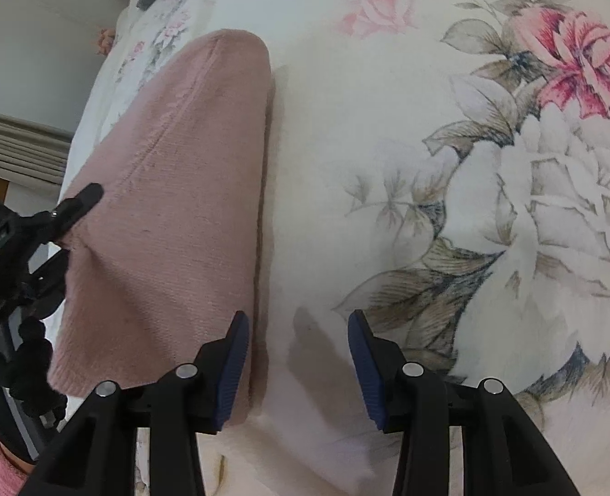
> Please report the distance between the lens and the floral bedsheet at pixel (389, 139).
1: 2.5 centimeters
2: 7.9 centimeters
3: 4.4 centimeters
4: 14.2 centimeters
4
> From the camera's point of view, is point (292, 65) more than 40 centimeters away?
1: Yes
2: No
2
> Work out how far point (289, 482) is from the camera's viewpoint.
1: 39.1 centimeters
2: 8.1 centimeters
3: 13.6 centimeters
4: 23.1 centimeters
3
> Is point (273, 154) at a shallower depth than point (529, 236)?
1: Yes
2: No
2
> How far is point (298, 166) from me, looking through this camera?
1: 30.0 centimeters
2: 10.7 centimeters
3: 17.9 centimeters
3
